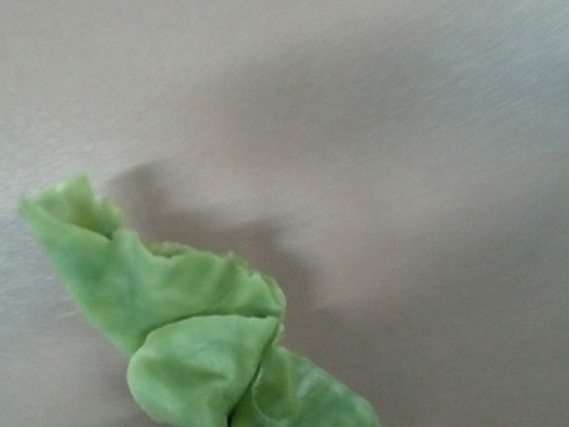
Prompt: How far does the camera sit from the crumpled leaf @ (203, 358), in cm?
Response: 13.5 centimetres.

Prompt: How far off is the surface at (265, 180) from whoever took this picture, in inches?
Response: 6.4 inches.

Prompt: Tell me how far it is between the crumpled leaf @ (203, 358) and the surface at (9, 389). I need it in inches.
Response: 2.8 inches.

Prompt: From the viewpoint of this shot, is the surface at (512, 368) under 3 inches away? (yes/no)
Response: No.

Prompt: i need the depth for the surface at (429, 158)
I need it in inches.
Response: 6.5 inches.

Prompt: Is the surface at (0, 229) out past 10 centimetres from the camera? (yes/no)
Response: Yes.

